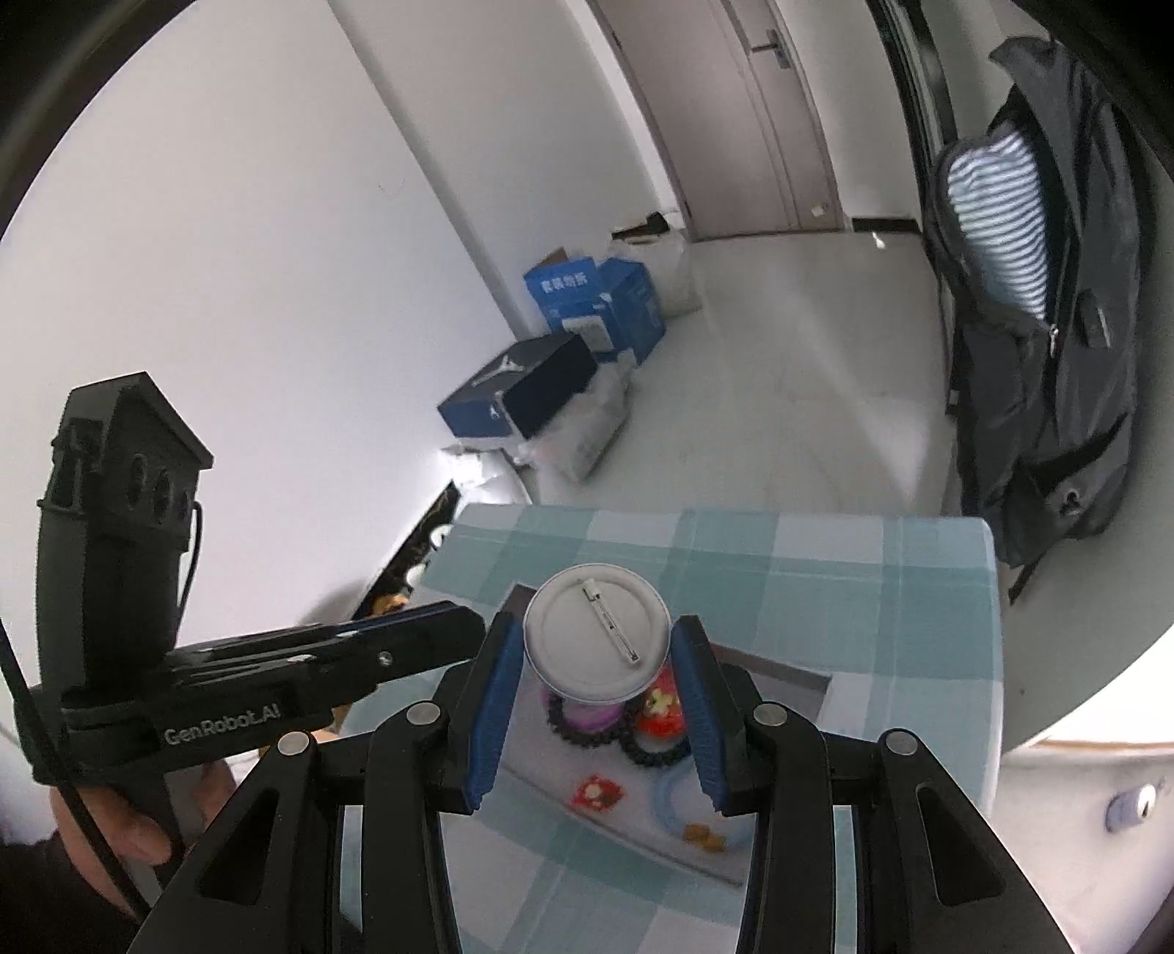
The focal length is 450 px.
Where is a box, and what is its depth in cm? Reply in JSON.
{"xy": [503, 405], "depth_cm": 95.7}
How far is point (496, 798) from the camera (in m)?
0.231
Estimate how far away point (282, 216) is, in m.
0.654
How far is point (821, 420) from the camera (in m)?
0.927
